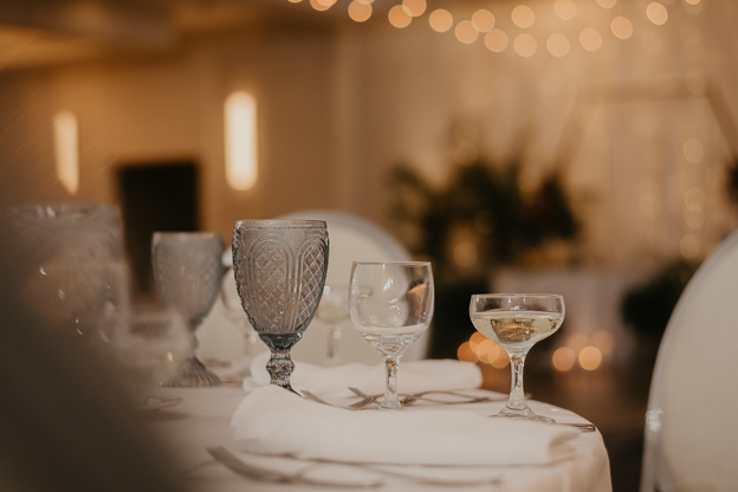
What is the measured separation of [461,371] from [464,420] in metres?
0.33

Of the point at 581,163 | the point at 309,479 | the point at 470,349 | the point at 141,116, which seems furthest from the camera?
the point at 141,116

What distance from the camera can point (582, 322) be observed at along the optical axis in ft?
19.2

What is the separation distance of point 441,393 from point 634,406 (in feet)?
12.9

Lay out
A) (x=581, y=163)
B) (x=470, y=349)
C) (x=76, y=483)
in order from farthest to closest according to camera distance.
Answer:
(x=581, y=163) → (x=470, y=349) → (x=76, y=483)

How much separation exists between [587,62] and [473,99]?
1159 mm

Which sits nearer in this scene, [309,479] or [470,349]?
[309,479]

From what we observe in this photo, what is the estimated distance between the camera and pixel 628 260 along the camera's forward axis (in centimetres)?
722

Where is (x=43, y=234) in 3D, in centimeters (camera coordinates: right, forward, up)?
(-12, 29, 0)

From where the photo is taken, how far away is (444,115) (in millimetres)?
8275

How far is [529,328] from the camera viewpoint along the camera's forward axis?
3.01ft

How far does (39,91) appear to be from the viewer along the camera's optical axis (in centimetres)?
27

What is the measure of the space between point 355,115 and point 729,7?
144 inches

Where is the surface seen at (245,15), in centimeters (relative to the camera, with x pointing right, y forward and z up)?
(-118, 788, 220)

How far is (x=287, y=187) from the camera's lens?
28.0ft

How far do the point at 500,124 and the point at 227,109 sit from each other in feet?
9.31

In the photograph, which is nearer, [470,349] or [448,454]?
[448,454]

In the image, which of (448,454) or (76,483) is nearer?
(76,483)

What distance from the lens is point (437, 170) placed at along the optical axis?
8.30 m

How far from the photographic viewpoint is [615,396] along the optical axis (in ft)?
16.3

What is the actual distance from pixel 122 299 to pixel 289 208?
7665 millimetres

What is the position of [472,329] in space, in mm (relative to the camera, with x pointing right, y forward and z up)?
(768, 6114, -619)

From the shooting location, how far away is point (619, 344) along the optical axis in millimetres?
5904
